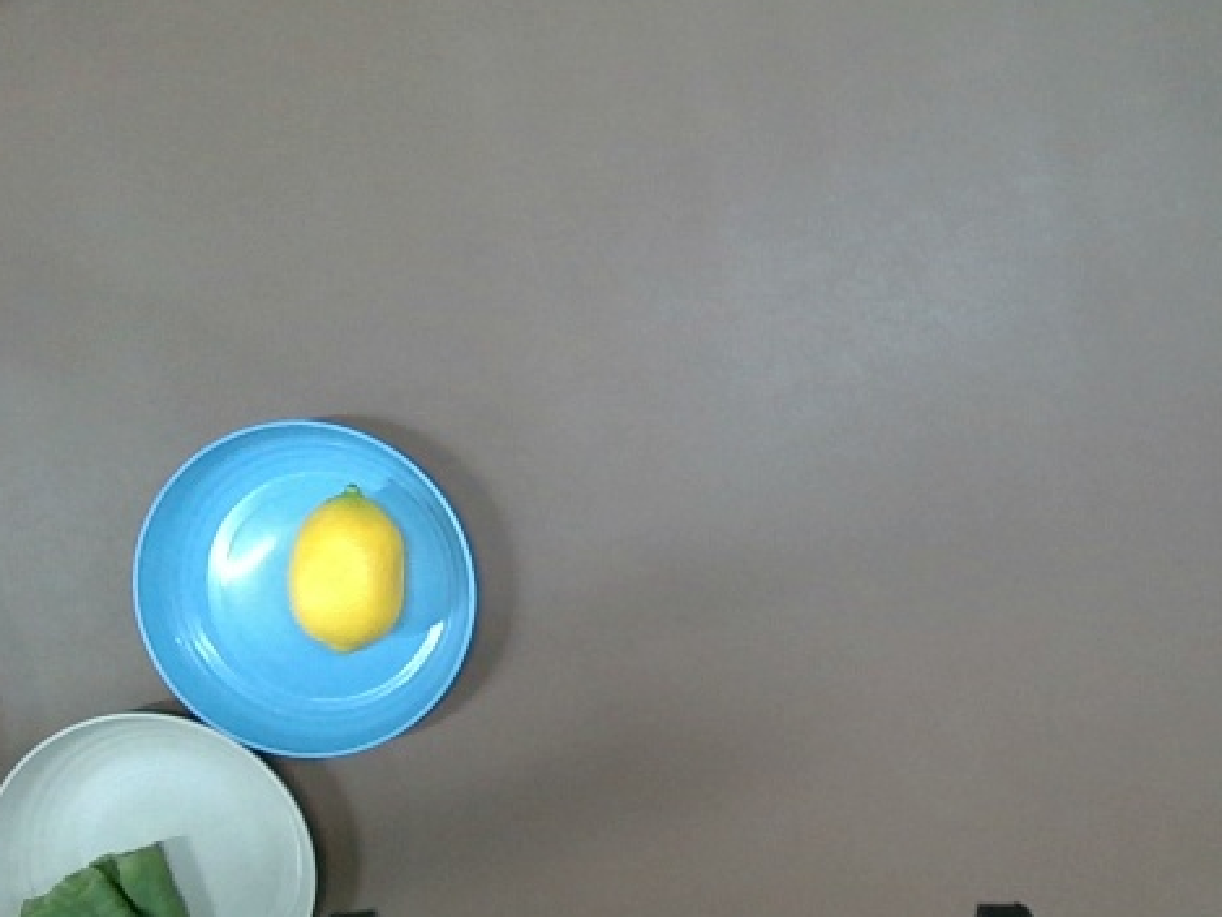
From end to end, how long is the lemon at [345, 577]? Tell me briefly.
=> Estimated 9.0 cm.
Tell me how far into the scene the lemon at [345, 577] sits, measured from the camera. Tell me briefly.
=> About 54.5 cm.
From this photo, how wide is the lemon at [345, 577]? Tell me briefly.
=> 5.8 cm wide.
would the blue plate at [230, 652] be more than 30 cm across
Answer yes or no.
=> no
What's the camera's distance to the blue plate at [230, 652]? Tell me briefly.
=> Close to 60.2 cm.
